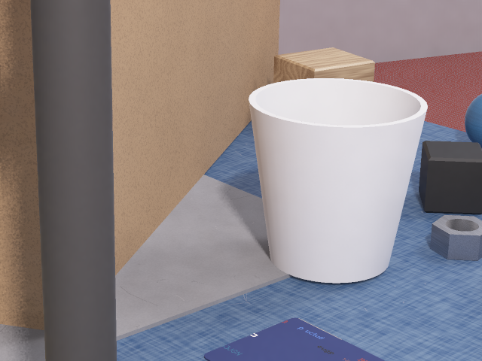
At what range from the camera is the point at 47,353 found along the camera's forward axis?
343mm

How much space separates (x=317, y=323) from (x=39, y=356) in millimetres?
119

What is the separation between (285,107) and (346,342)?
13.4cm

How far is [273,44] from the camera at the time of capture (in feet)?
2.65

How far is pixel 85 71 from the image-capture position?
0.31m

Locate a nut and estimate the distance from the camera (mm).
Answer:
(457, 238), 553 mm

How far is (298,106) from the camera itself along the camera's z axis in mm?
559

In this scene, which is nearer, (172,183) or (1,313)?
(1,313)

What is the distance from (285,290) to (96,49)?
23.6 cm

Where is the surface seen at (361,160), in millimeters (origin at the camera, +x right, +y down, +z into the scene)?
(53, -9, 495)

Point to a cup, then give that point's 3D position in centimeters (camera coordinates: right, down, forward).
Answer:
[334,173], at (4.1, -0.3, 49.7)

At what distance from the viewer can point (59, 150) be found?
0.32m

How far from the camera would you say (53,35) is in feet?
1.00

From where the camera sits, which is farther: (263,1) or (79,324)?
(263,1)

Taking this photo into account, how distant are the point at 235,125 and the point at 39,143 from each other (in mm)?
408

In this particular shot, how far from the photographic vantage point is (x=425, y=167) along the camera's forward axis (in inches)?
24.18

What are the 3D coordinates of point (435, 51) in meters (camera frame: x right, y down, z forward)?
(0.791, -0.525, 4.620)

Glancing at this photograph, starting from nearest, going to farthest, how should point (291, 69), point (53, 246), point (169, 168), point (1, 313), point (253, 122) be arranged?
point (53, 246), point (1, 313), point (253, 122), point (169, 168), point (291, 69)

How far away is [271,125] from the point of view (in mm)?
502
